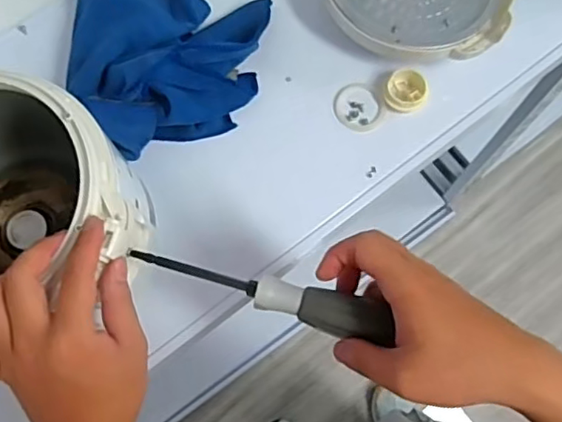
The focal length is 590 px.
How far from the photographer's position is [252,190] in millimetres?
612

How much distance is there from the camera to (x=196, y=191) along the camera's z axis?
23.80 inches

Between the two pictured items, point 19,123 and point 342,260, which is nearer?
point 342,260

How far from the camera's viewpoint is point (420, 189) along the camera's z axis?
58.17 inches

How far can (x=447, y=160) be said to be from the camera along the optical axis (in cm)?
146.5

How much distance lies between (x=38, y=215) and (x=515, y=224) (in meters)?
1.35

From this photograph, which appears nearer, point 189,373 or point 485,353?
point 485,353

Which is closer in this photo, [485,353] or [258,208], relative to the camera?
[485,353]

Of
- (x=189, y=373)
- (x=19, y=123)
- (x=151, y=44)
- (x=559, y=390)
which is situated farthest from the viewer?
(x=189, y=373)

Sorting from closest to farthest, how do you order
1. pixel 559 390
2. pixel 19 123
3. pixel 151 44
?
1. pixel 559 390
2. pixel 19 123
3. pixel 151 44

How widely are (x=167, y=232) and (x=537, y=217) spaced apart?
127.0 cm

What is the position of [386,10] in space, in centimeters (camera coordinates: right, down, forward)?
(10.9, -20.7, 61.3)

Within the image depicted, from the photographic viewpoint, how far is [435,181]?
1.47 metres

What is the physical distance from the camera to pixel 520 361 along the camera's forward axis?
0.35m

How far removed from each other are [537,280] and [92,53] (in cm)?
132.0

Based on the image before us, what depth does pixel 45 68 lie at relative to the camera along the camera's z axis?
650 mm

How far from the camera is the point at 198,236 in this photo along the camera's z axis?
58.8cm

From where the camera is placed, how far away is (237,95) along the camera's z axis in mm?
622

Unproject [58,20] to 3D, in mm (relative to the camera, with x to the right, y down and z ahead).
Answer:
(-253, -216, 673)

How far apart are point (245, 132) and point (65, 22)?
0.25 metres

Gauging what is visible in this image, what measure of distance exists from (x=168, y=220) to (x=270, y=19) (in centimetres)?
24.7

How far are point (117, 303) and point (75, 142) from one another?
0.12 m

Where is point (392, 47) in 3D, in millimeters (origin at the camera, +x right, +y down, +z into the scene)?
(112, -164, 594)
